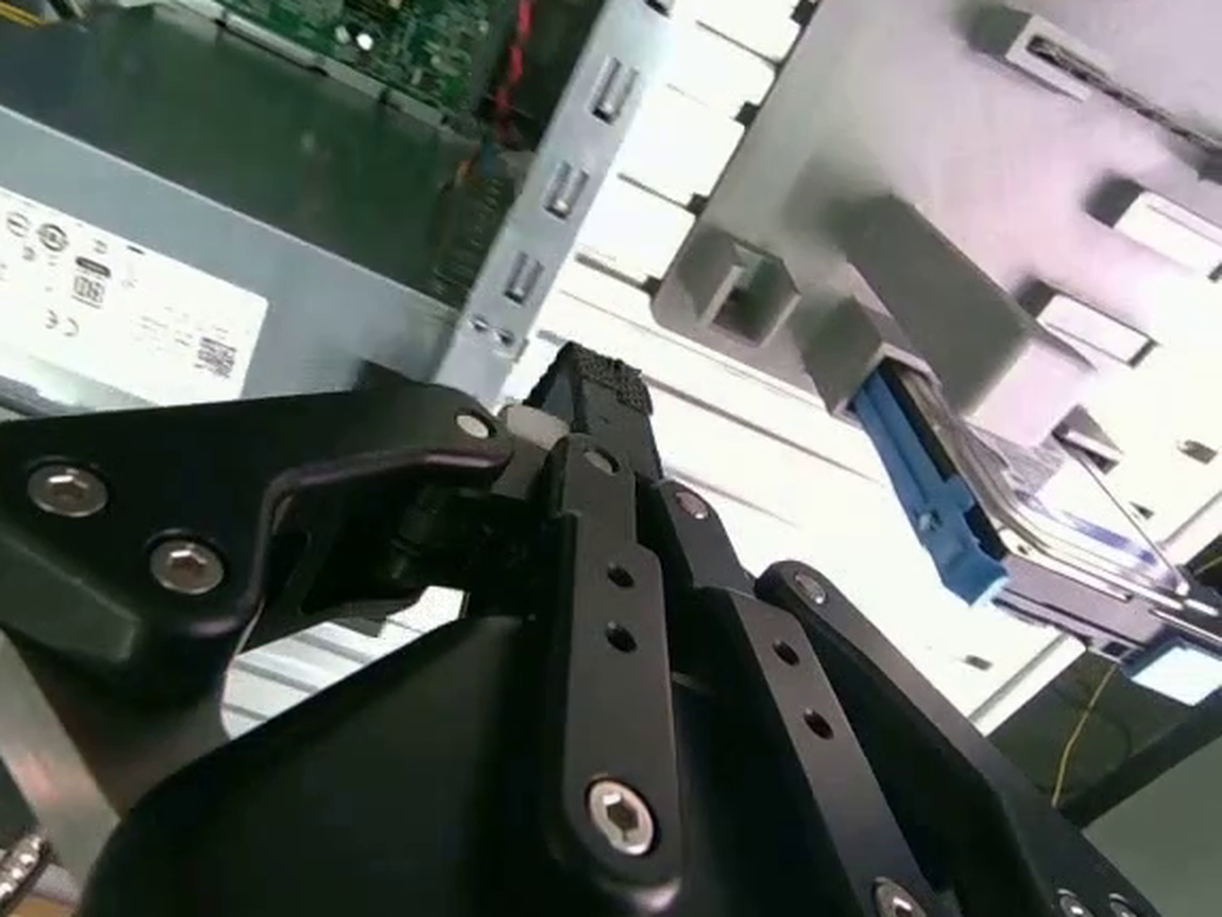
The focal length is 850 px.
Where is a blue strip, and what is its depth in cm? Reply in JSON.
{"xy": [935, 502], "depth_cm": 27.4}
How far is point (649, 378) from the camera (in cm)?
39.3
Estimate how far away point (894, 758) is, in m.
0.102
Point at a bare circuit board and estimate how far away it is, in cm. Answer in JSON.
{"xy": [408, 11], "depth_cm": 30.2}
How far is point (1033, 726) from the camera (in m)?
1.674
